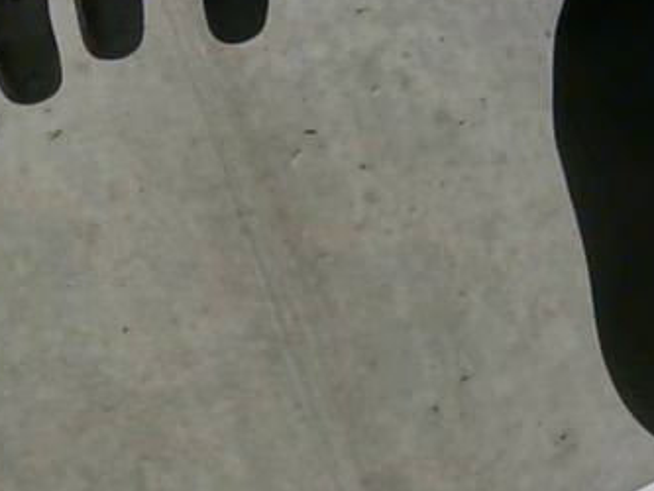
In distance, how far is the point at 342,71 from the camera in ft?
2.358

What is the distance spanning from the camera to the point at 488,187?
0.749m

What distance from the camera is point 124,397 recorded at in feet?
2.031

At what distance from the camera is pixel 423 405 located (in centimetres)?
70.1

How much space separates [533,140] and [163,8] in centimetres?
36.5

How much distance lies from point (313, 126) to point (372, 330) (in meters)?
0.190

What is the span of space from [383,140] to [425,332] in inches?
7.06

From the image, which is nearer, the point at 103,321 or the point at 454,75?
the point at 103,321

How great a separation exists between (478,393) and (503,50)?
0.328 m

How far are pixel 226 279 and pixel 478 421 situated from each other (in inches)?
10.55

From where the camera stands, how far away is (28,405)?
59.5 centimetres

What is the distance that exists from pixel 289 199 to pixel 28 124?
22.8 centimetres

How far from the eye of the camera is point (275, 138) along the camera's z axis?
691 mm

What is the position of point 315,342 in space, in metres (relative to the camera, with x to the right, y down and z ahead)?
(-0.011, 0.086, 0.677)

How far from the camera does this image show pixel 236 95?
0.685 meters

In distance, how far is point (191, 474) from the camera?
2.059ft

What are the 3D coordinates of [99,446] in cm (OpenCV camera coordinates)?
(-18.7, 16.5, 60.7)

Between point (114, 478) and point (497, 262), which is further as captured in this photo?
point (497, 262)

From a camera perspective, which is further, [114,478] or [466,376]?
[466,376]

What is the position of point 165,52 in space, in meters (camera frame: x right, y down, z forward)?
(-0.139, -0.165, 0.670)

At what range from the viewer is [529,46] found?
30.80 inches
